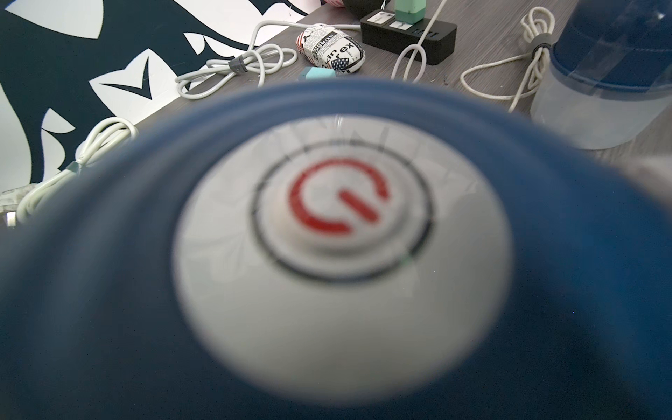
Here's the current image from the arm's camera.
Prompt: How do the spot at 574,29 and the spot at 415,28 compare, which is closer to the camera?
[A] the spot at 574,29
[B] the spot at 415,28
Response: [A] the spot at 574,29

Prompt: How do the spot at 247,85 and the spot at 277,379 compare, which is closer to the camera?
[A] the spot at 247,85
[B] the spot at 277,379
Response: [B] the spot at 277,379

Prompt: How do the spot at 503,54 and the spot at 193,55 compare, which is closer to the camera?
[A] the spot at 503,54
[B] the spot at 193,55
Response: [A] the spot at 503,54

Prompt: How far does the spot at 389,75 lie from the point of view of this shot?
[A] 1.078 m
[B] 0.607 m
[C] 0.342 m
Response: [C] 0.342 m

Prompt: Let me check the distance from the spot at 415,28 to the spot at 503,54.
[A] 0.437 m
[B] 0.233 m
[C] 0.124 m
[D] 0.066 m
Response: [C] 0.124 m

